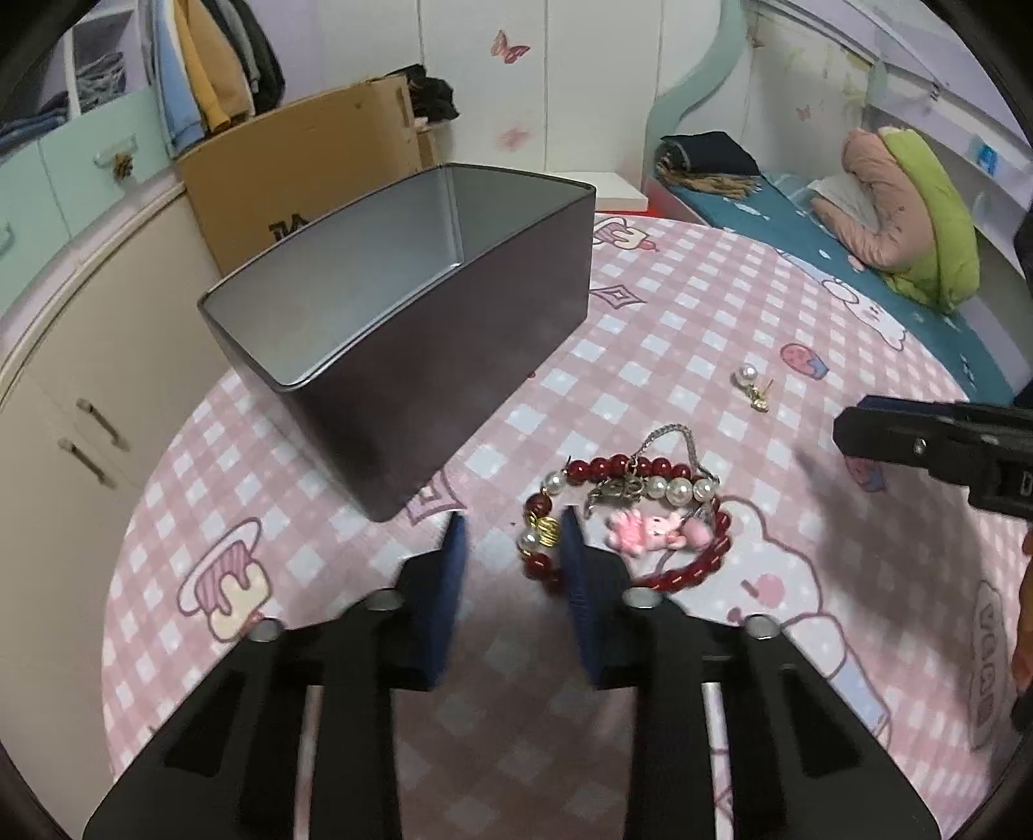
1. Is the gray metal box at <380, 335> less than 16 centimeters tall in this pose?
yes
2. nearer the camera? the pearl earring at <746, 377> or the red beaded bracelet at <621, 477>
the red beaded bracelet
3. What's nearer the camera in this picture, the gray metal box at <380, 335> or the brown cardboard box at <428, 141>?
the gray metal box
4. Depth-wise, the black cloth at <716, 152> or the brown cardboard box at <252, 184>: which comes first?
the brown cardboard box
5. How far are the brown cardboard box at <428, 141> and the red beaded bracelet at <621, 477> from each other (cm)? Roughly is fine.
108 centimeters
